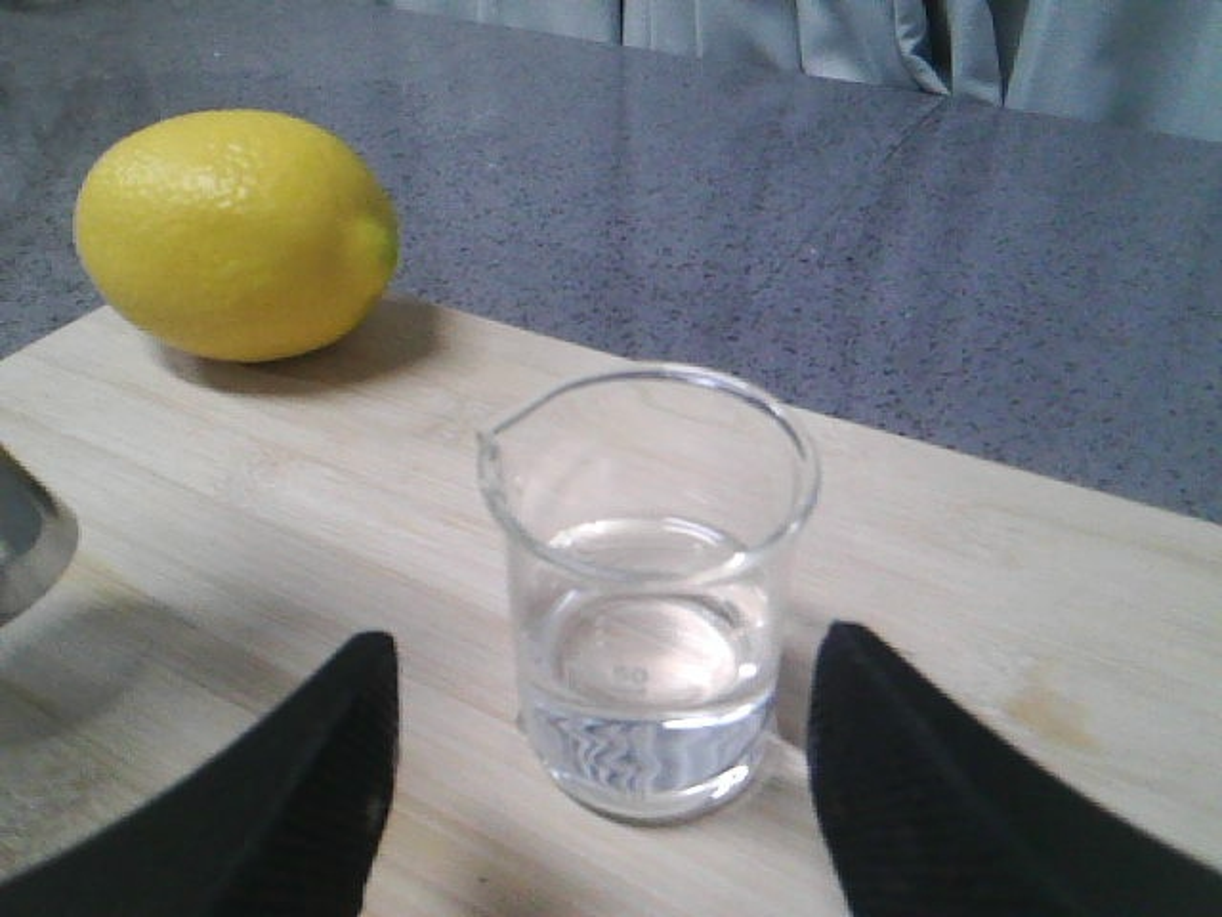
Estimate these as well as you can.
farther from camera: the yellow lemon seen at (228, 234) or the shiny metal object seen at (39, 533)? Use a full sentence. Between the yellow lemon seen at (228, 234) and the shiny metal object seen at (39, 533), the object deeper in the scene is the yellow lemon.
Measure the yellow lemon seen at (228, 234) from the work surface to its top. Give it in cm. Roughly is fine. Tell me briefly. The yellow lemon seen at (228, 234) stands 7 centimeters high.
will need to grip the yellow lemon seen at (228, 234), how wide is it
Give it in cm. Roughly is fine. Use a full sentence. The estimated width of the yellow lemon seen at (228, 234) is 8 centimeters.
